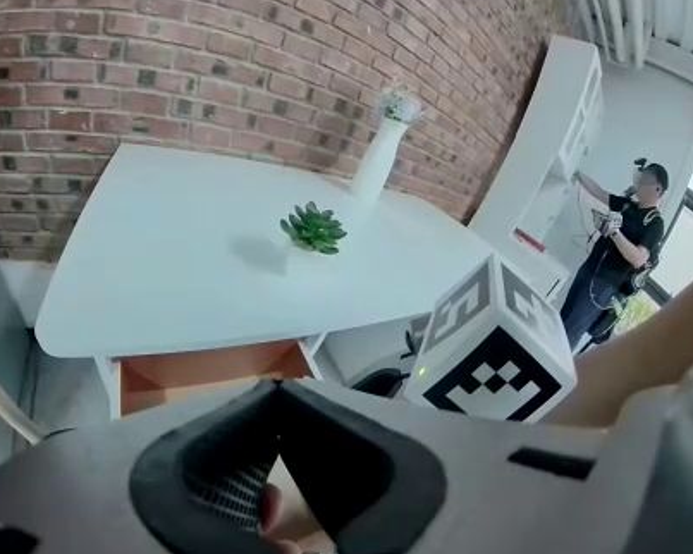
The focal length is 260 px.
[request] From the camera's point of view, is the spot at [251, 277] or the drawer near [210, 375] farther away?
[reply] The drawer near [210, 375].
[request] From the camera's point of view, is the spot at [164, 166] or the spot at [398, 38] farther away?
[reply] The spot at [398, 38].
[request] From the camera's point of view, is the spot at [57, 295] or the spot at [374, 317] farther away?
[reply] The spot at [374, 317].
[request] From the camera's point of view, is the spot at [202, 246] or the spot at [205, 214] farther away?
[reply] The spot at [205, 214].
